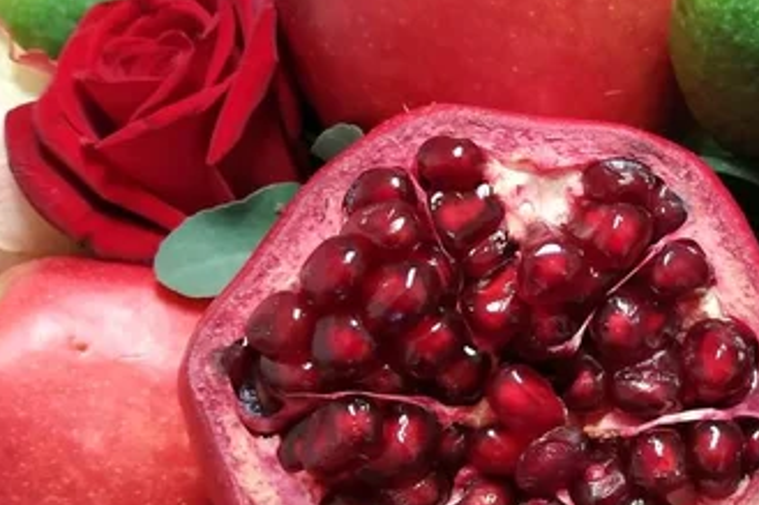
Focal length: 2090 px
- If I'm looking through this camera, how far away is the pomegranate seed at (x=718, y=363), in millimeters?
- approx. 303 millimeters
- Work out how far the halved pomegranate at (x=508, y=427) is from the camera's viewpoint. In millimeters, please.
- approx. 307 millimeters
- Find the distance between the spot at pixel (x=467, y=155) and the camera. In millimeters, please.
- approx. 309 millimeters
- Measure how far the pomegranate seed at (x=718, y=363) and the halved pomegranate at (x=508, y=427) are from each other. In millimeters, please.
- approx. 32 millimeters
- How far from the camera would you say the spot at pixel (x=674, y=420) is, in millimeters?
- approx. 307 millimeters
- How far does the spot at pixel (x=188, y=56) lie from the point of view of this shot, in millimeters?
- approx. 335 millimeters
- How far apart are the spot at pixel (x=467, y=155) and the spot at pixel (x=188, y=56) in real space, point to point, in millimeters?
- approx. 57 millimeters
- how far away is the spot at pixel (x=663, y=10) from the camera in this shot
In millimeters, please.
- approx. 336 millimeters
